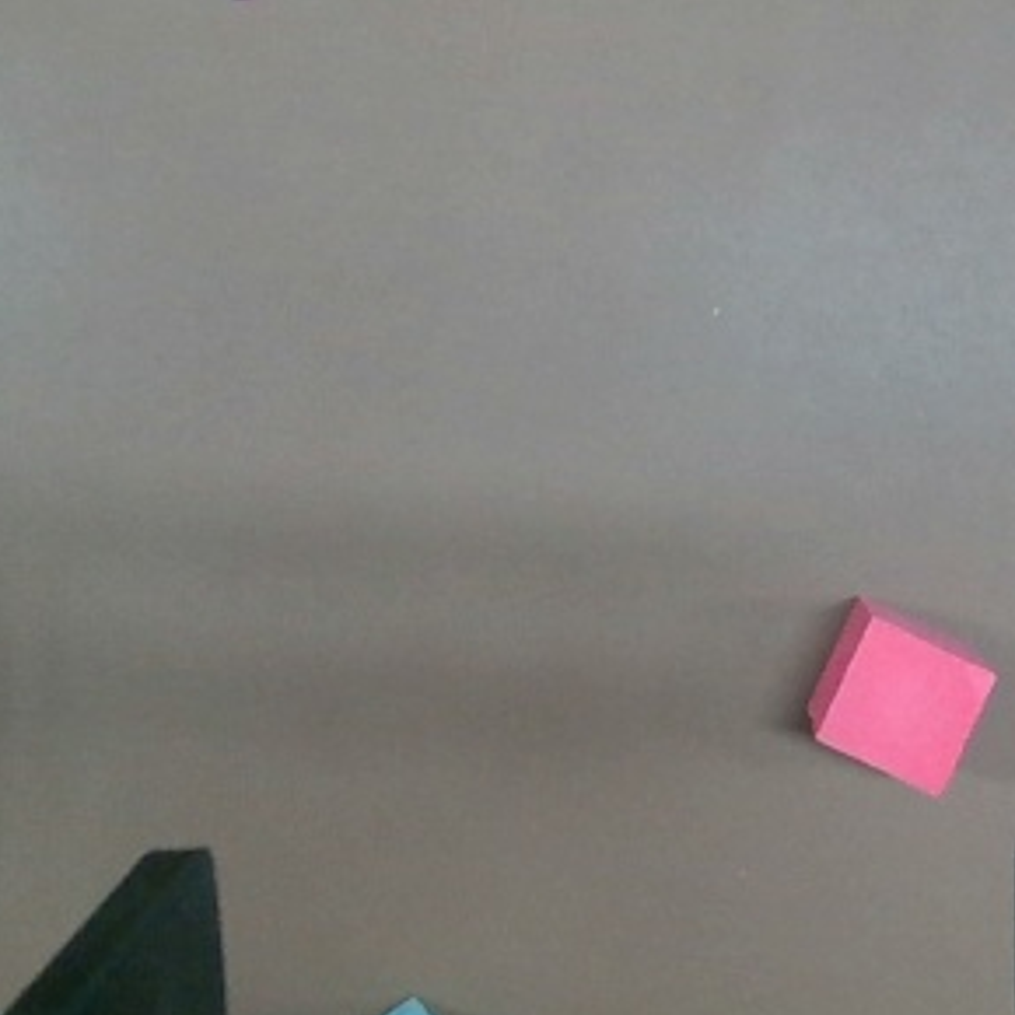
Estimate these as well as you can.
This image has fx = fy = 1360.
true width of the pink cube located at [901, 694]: 6.5cm
